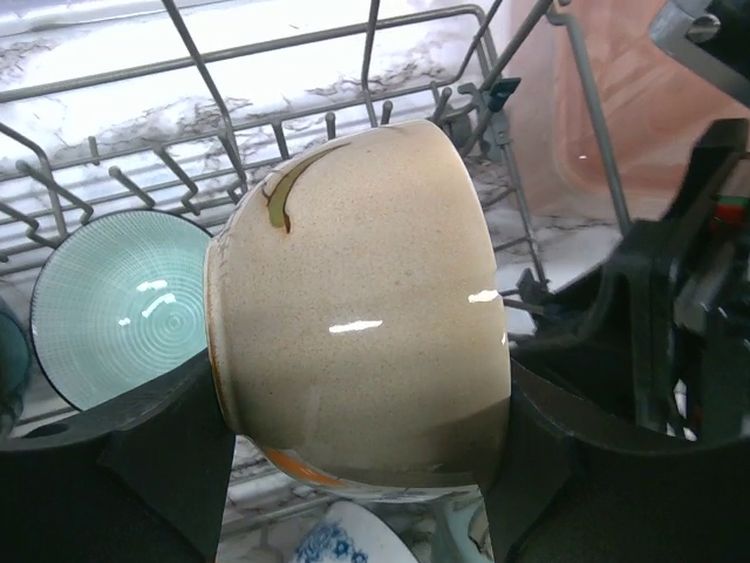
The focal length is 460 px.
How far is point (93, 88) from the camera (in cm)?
31.8
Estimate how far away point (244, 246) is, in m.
0.104
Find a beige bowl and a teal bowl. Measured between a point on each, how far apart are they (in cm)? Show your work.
Beige bowl: at (358, 346), depth ≈ 9.6 cm
Teal bowl: at (118, 292), depth ≈ 24.9 cm
Offset in the image plane ≈ 13.8 cm
Depth offset = 24.9 − 9.6 = 15.3 cm
Distance = √(offset in the image plane² + depth offset²) = √(13.8² + 15.3²) = 20.6 cm
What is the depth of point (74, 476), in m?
0.063
